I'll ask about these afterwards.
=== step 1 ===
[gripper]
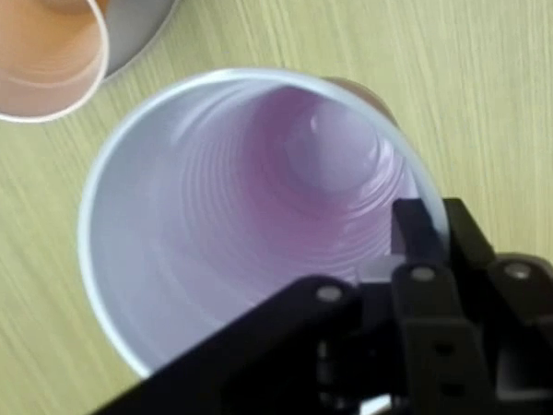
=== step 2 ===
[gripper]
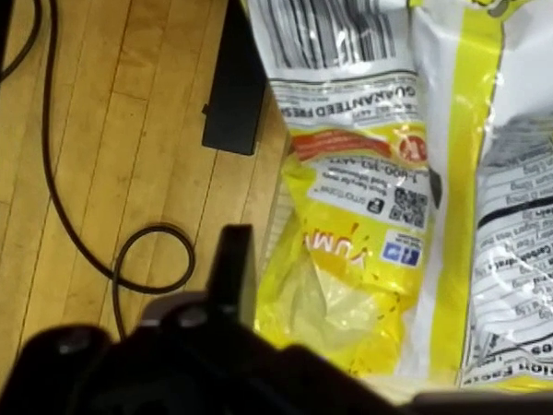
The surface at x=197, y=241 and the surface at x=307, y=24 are 84.8 cm apart.
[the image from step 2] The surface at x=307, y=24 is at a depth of 15.7 cm.
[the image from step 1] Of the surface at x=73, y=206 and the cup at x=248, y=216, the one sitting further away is the surface at x=73, y=206.
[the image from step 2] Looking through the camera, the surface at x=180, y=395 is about 11.4 cm away.
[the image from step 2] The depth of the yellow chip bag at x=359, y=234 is 18.1 cm.
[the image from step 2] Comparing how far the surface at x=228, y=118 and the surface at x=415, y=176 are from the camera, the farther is the surface at x=228, y=118.
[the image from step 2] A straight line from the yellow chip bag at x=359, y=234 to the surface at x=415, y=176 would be 2.3 cm long.
